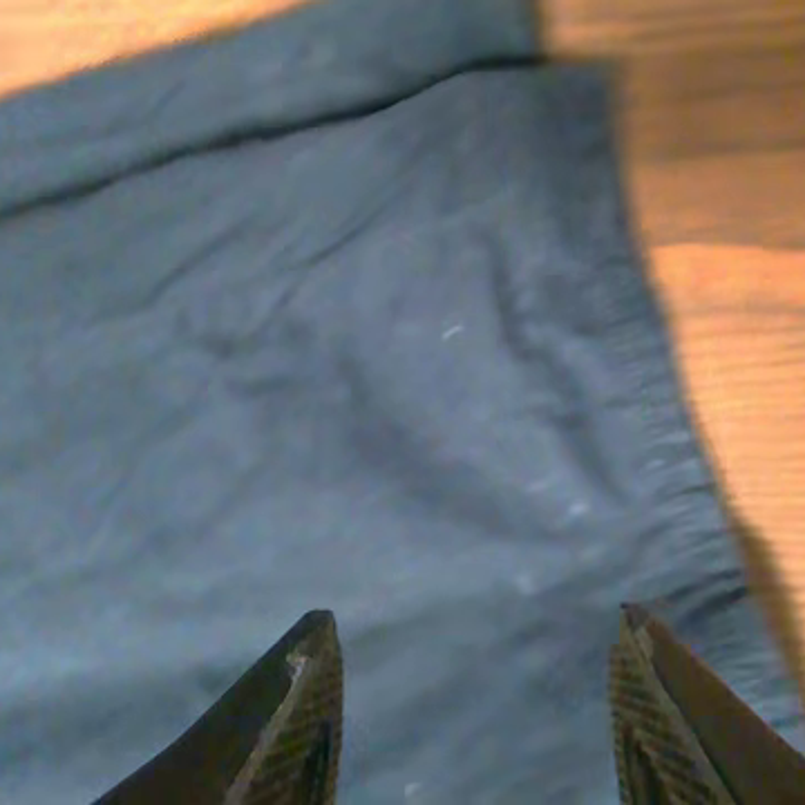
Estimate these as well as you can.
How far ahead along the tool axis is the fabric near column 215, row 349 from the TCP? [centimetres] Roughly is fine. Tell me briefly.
Close to 15 cm.

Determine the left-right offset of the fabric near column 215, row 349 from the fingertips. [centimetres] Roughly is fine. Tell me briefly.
Approximately 9 cm to the left.

